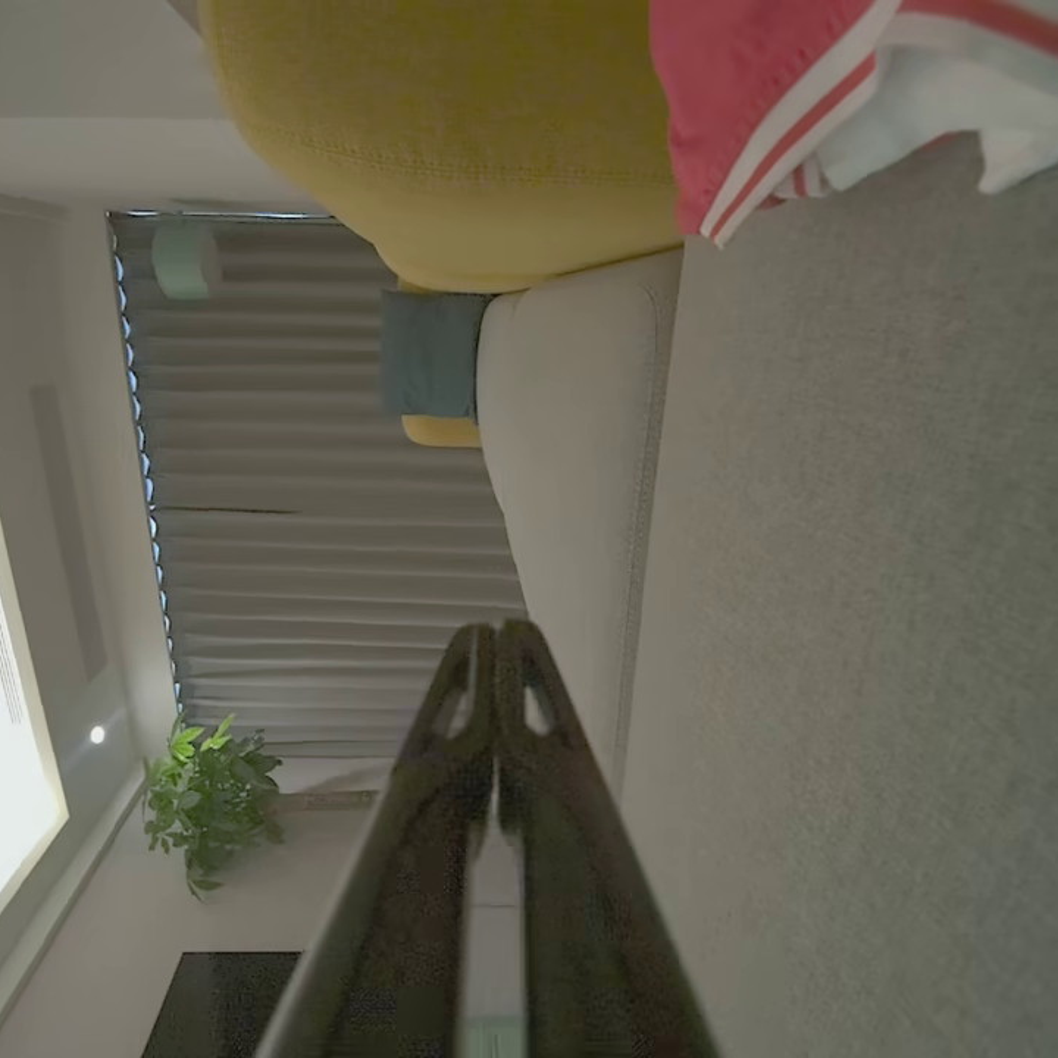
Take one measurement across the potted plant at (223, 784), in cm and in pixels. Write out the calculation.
Physical span ≈ 68.8 cm
Endpoints: (150, 839), (265, 753)
Span in the image = √((265 - 150)² + (839 - 753)²) = 144 px
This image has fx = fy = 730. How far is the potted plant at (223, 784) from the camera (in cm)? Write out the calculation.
Depth = focal length · physical span / span in the image = 730 · 68.8 / 144 = 348.8 cm
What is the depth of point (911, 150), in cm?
17.9
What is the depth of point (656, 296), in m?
0.597
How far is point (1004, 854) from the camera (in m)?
0.153
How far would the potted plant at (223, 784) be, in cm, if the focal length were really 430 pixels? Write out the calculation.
Depth = focal length · physical span / span in the image = 430 · 68.8 / 144 = 205.4 cm
